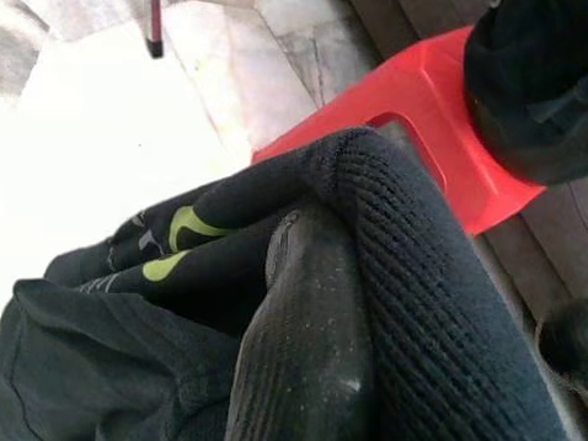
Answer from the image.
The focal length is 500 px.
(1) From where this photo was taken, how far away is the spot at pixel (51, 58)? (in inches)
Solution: about 32.7 in
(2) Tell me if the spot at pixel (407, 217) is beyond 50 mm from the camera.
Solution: yes
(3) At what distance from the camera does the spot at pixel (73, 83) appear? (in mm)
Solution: about 838 mm
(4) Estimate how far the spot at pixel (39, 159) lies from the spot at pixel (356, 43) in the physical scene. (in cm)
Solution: about 76.4 cm
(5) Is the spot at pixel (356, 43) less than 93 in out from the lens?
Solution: yes
